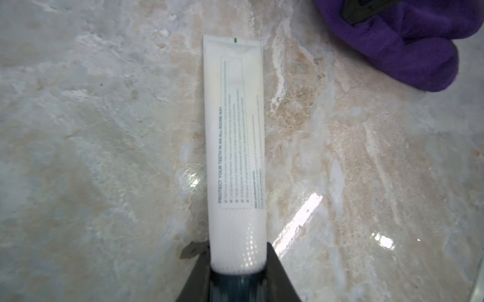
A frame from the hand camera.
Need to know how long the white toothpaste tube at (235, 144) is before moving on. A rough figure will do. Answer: 15 centimetres
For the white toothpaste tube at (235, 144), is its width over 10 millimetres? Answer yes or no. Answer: yes
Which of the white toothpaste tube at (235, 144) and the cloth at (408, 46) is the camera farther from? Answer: the cloth
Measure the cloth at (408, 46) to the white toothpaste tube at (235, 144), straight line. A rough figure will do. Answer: 17 centimetres
